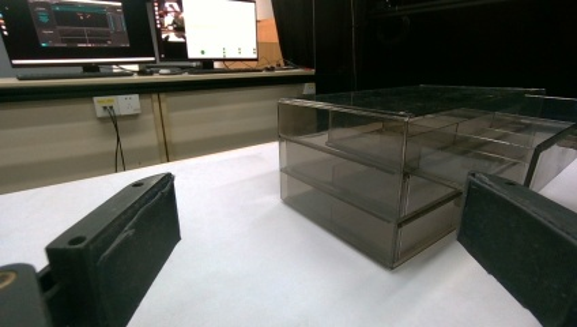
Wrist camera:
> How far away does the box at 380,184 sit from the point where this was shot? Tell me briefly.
Estimated at 20.3 centimeters.
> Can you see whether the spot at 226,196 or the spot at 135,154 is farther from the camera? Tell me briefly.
The spot at 135,154 is farther.
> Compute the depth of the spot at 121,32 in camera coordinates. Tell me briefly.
104.9 centimeters.
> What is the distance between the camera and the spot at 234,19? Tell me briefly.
Its depth is about 126.6 centimeters.
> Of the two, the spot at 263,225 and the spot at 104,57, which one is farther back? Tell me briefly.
The spot at 104,57, I'd say.
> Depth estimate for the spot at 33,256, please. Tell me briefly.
Depth: 23.2 centimeters.
